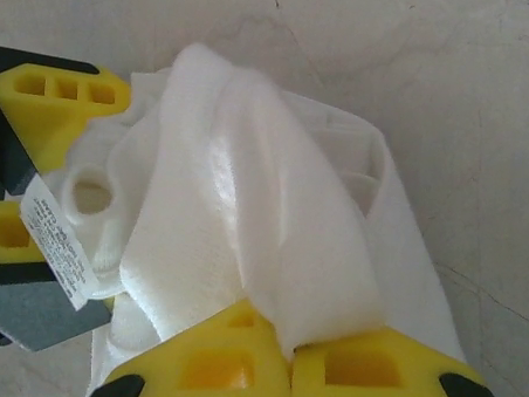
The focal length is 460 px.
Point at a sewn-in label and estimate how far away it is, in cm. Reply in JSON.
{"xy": [54, 240], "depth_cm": 12.1}
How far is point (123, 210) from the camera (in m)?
0.122
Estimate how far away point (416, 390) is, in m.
0.059
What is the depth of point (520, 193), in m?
0.112
